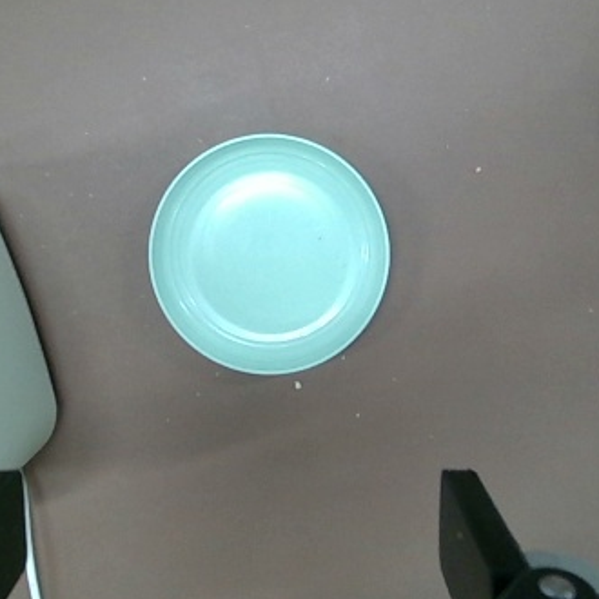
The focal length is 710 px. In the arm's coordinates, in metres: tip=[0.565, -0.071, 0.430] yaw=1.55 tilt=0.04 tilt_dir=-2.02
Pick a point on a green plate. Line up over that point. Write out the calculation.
Green plate: pixel (267, 238)
Spot straight below the gripper: (289, 255)
Error right in the picture: about -0.018 m
Error up in the picture: about 0.015 m
Picture right, in the arm's axes = (cos(yaw), sin(yaw)) = (cos(1.55), sin(1.55)) = (0.021, 1.000)
Picture up, in the arm's axes = (-sin(yaw), cos(yaw)) = (-1.000, 0.021)
Move = error right * picture right + error up * picture up = -0.018 * (0.021, 1.000) + 0.015 * (-1.000, 0.021) = (-0.015, -0.018) m
Goal = tip + move = (0.565, -0.071) + (-0.015, -0.018) = (0.550, -0.089) m
Distance to move = sqrt((-0.015)^2 + (-0.018)^2) = 0.023 m
Lined up before the move (within 0.02 m)? 0.023 >= 0.02, so no
